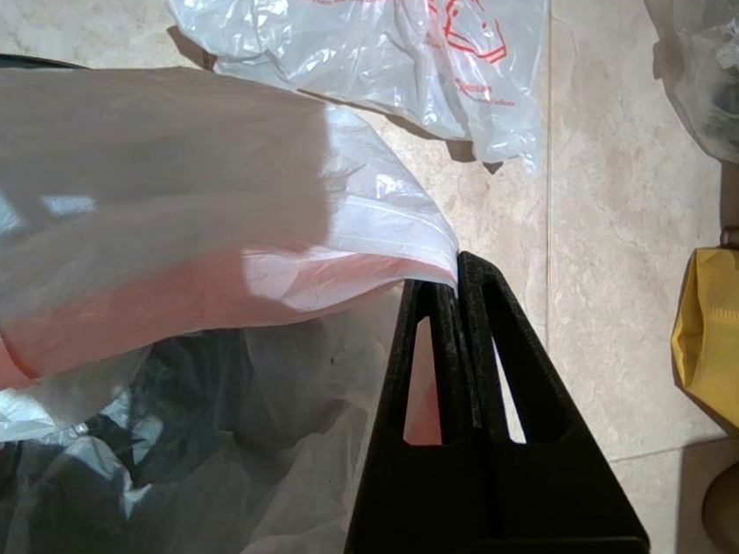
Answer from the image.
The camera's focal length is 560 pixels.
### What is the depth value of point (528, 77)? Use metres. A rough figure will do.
0.43m

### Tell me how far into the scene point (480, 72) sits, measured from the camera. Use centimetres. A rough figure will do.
41cm

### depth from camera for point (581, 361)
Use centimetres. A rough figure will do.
56cm

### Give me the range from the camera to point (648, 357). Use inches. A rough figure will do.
23in

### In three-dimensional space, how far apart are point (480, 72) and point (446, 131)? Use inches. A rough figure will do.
2in

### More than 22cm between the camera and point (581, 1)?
yes

